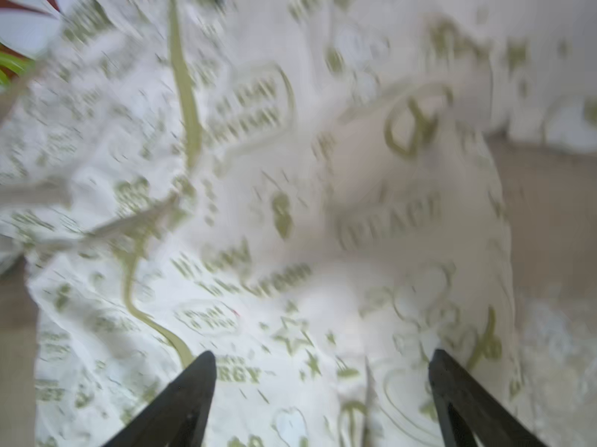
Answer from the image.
1. Calculate the distance from the point at (45,171) to the point at (70,72). Measure in centimeters. Just the number.
9.9
2. Seen from the camera, which is farther off, the point at (70,72) or the point at (220,429)?
point at (70,72)
3. what depth is the point at (515,311) at
Measure in centimeters. Just the number.
11.2
4. Of the two, the point at (45,171) and the point at (287,58), which is closest to the camera?
point at (287,58)
5. Guess how far the point at (314,107) is from the lens. Measure in centimeters. Just the number.
14.1
6. Estimate how far from the lens the point at (547,100) is. Measure in centimeters. Just the number.
10.9
